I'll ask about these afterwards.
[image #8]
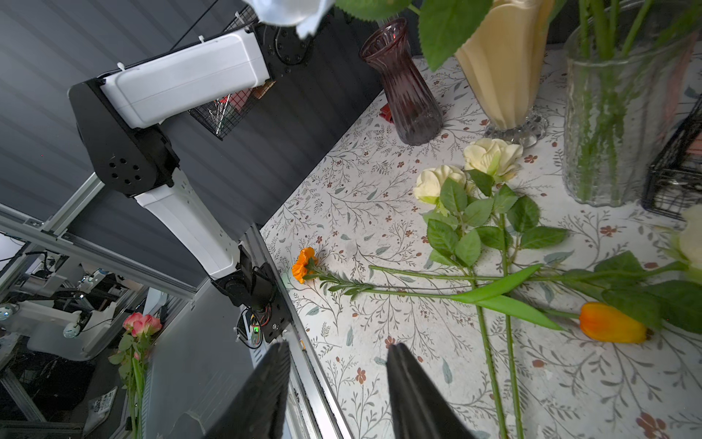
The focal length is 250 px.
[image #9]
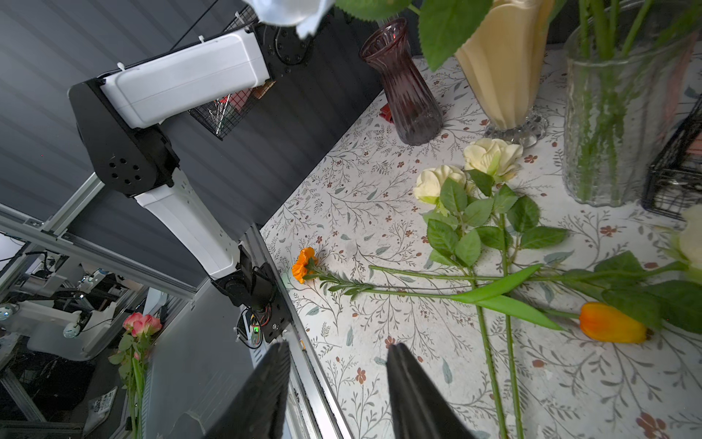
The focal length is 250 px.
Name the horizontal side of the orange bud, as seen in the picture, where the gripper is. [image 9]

Left.

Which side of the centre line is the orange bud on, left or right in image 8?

Right.

